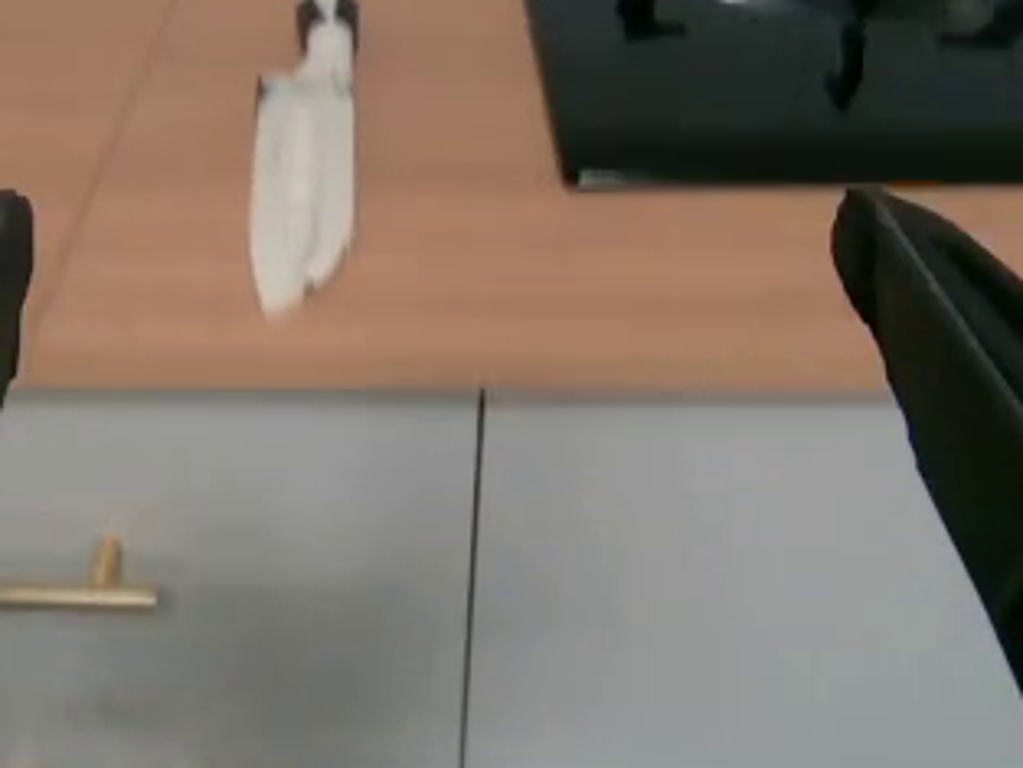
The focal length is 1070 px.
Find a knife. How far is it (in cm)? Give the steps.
Location: (305, 178)
Opposite edges: (258, 136), (356, 139)
Span in the image = sqrt((356 - 258)**2 + (139 - 136)**2) = 98 px
Physical span ~ 3.8 cm
Depth = focal length * physical span / span in the image = 1070 * 3.8 / 98 = 41.5 cm
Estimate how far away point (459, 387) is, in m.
0.375
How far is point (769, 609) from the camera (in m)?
0.515
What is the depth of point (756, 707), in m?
0.591
